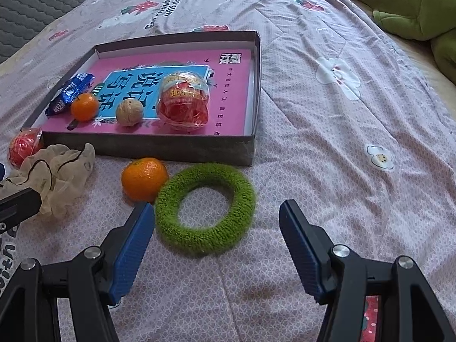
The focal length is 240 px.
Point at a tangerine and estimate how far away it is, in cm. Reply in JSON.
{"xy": [144, 176], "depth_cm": 17.8}
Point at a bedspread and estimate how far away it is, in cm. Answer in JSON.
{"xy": [356, 138], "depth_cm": 20.8}
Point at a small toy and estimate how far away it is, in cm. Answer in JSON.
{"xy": [129, 112], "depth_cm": 23.2}
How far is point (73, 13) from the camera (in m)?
0.657
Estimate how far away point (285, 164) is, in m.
0.204
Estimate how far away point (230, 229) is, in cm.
14.9
